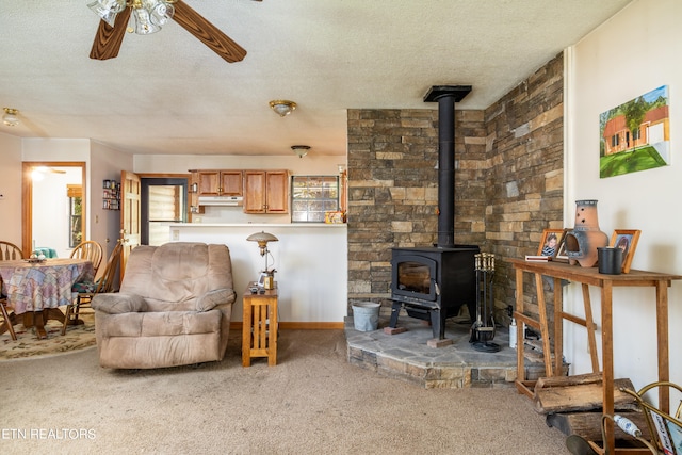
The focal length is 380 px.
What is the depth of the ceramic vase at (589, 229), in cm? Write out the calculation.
Edge pixels: (586, 199), (586, 267)
True size: about 37.7 cm
Apparent size = 267 - 199 = 68 px
Distance from the camera = focal length * true size / apparent size = 380 * 37.7 / 68 = 210.7 cm
